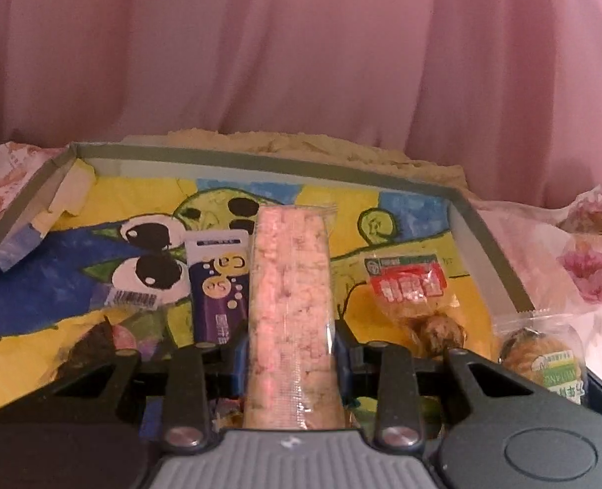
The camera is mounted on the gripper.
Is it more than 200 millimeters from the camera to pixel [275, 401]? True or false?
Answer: False
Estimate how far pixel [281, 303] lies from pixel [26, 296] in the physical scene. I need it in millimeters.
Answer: Straight line: 167 millimeters.
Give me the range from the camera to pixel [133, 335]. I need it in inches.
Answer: Around 7.3 inches.
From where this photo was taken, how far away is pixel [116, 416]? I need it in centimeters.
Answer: Roughly 6.1 centimeters.
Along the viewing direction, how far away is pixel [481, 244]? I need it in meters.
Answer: Roughly 0.275 meters.
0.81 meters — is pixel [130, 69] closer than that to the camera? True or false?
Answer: True
